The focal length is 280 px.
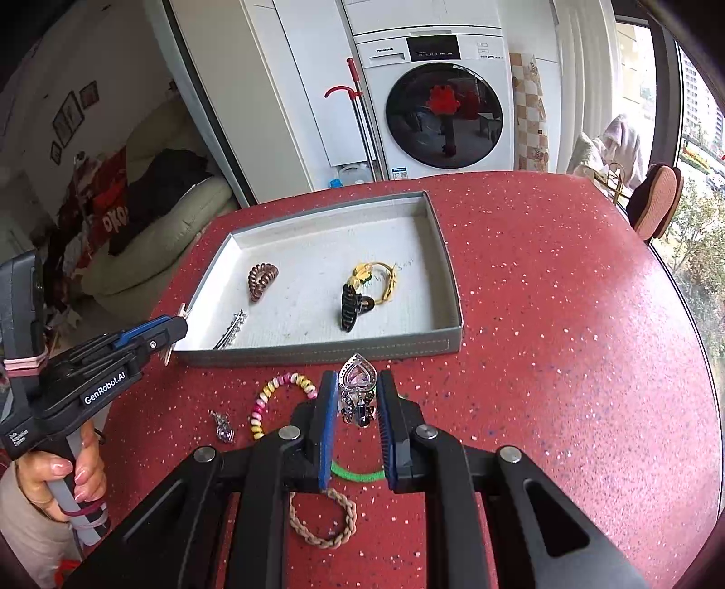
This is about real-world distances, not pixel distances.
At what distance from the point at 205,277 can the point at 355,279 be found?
20.3 centimetres

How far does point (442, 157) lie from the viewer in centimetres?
106.0

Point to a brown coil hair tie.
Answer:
(262,281)

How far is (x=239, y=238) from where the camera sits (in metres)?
0.391

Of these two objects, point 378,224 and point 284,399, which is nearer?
point 284,399

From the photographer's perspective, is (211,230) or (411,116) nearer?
(211,230)

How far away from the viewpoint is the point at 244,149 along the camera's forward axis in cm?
87.5

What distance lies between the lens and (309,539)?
14.6cm

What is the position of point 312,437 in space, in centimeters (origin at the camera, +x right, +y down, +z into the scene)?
(-1.2, 3.7, 7.3)

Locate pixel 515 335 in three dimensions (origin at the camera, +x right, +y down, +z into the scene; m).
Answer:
(0.140, 0.023, 0.214)

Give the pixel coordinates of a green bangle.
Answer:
(358, 476)

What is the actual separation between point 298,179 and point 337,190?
61.8cm

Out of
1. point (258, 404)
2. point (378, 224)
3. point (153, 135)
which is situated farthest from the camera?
point (153, 135)

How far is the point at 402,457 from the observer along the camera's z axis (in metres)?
0.067

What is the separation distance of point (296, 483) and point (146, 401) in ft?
1.096

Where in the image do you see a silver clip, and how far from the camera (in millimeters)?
[231,335], 288 millimeters

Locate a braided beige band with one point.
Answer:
(324, 521)

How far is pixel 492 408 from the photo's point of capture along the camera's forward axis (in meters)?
0.183

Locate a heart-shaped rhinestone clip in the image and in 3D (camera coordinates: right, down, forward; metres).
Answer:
(358, 390), at (0.002, 0.036, 0.121)

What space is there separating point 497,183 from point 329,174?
1009mm

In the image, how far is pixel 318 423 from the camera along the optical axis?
80 millimetres

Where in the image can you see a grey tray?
[317, 351]

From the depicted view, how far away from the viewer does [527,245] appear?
0.898ft
